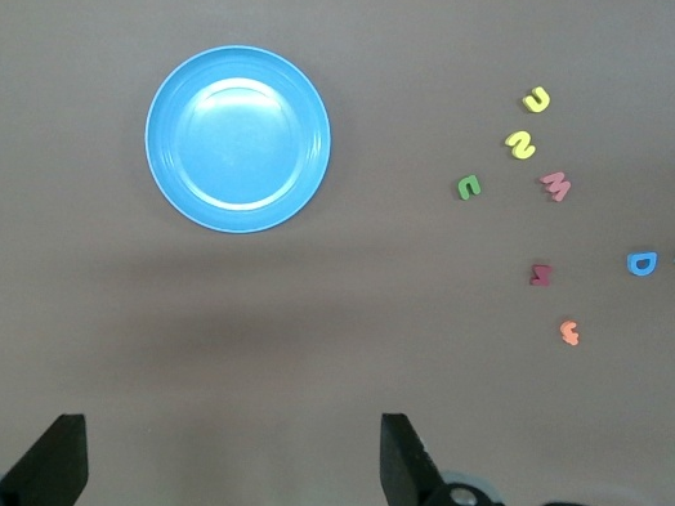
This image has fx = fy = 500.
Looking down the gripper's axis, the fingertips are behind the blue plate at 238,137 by 397 mm.
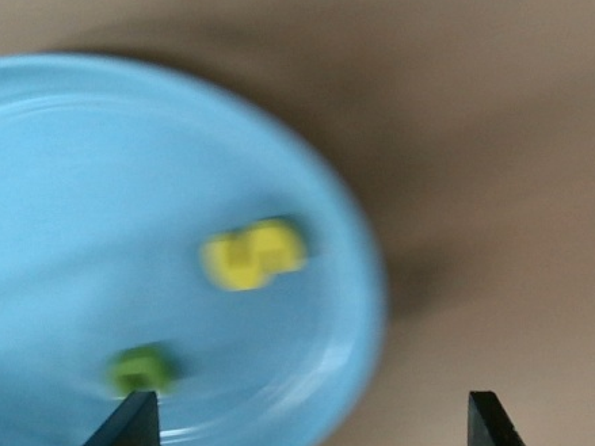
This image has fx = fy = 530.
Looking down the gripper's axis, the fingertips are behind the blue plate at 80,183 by 23 mm.
